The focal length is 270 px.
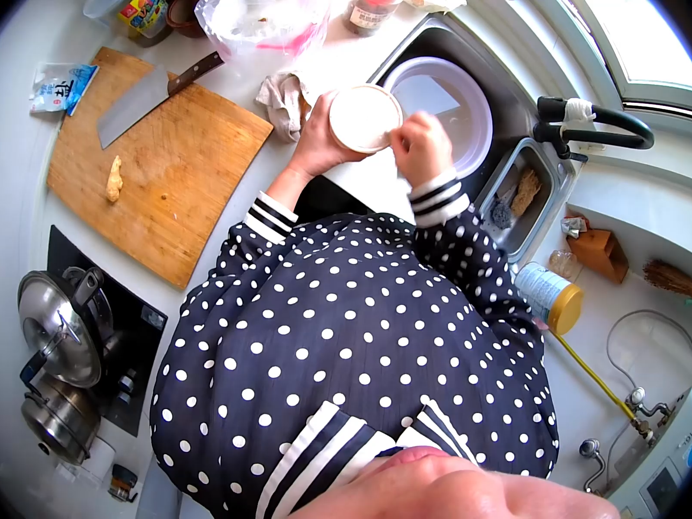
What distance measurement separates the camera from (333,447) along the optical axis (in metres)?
0.123

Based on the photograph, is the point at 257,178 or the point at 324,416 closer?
the point at 324,416

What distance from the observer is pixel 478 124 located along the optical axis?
0.604 m

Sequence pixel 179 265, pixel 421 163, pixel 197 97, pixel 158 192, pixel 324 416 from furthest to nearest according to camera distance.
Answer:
pixel 179 265 → pixel 158 192 → pixel 197 97 → pixel 421 163 → pixel 324 416

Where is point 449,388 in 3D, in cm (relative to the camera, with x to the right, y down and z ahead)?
(8.4, 10.3, 18.2)

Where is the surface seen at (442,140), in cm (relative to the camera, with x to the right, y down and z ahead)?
(11.3, -13.7, 27.1)

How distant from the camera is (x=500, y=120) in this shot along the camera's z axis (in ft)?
1.976

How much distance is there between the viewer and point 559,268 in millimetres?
580

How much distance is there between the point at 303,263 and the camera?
0.261 metres

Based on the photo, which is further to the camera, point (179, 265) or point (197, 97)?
point (179, 265)

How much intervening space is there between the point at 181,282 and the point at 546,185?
993mm

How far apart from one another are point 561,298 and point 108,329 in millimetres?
1101

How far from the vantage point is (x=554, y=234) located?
0.616 m

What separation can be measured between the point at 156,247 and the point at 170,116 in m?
0.246

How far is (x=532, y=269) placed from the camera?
591mm

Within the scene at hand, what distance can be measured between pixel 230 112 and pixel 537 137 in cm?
74.0

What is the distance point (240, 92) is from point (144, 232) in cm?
31.5

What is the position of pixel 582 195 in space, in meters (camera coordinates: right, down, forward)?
(0.714, -0.197, 0.540)

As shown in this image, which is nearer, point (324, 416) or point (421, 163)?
point (324, 416)

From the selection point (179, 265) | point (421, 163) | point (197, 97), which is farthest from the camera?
point (179, 265)

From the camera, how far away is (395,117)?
0.320 m

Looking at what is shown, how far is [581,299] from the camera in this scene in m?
0.476

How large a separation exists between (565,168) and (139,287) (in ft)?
3.947
